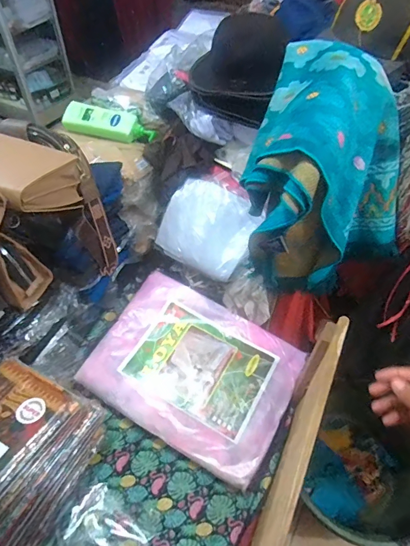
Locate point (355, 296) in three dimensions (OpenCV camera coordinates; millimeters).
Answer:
(368, 57, 924)

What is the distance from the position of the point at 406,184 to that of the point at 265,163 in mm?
318

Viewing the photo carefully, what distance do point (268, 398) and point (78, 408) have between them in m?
0.384

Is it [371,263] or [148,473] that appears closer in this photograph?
[148,473]

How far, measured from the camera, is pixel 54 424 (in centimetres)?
63.1

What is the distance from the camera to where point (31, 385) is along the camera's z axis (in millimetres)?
682

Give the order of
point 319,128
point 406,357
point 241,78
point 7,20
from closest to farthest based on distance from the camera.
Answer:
point 319,128
point 241,78
point 406,357
point 7,20

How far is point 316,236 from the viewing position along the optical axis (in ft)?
2.130

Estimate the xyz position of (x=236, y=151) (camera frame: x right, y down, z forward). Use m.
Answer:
(0.076, -0.290, 0.901)

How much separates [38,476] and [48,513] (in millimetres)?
139

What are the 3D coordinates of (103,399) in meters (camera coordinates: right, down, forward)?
(-0.219, 0.272, 0.816)

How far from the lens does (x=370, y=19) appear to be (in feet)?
2.191

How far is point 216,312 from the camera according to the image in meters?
0.921

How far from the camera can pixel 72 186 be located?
692 mm

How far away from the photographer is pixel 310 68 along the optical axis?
2.177 feet

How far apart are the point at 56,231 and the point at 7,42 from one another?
2224 millimetres

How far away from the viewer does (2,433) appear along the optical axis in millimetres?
615

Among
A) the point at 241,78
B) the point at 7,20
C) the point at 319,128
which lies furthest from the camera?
the point at 7,20

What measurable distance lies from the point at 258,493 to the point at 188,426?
0.604 ft

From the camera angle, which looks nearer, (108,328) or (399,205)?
(399,205)

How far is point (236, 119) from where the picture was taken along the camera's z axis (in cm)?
85.6

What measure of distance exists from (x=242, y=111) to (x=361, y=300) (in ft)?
1.715
